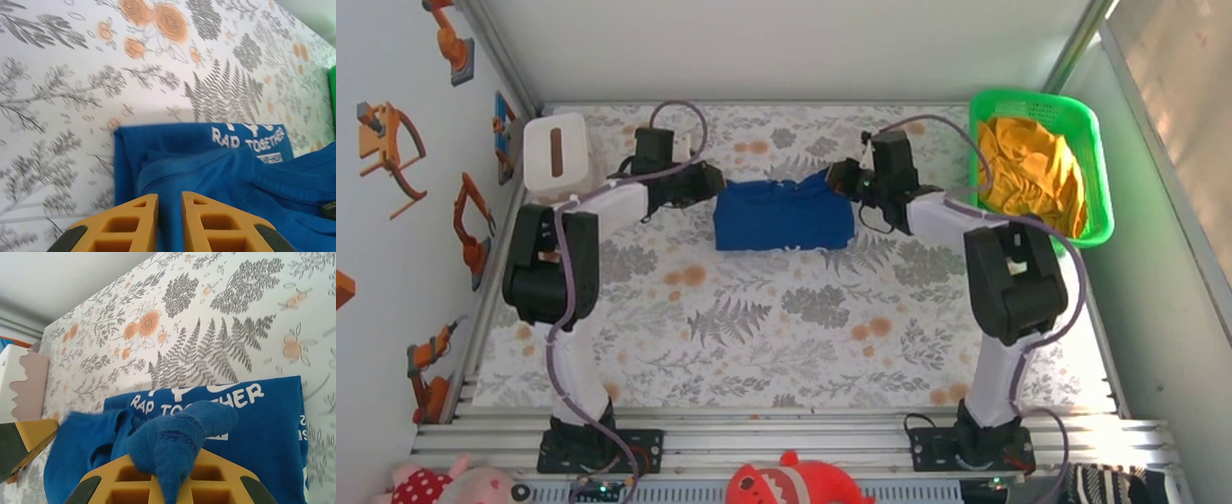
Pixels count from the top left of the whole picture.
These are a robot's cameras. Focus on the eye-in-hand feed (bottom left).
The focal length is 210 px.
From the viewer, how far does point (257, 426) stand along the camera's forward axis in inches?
5.84

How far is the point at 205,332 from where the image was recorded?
0.751ft

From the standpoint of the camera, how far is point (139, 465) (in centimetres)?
7.1

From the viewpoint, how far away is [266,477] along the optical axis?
0.451 feet

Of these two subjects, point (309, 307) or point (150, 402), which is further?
point (150, 402)

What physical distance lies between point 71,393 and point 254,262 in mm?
374

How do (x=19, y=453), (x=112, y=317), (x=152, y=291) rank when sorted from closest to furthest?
(x=19, y=453) → (x=152, y=291) → (x=112, y=317)

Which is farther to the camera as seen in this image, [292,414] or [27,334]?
[27,334]

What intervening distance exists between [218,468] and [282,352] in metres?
0.138

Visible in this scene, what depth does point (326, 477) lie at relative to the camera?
0.135m

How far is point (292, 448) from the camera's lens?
0.134m

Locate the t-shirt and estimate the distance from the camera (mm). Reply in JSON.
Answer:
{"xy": [262, 420], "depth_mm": 148}

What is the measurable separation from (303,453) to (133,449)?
12.8 cm

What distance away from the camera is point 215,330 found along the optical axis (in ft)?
0.724

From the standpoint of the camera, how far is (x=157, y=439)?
0.222 ft

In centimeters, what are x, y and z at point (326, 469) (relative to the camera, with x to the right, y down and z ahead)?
(10.5, 6.1, 13.6)

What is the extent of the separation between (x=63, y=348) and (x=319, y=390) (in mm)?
509

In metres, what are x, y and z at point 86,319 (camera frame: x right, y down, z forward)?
(-0.178, -0.126, 0.447)
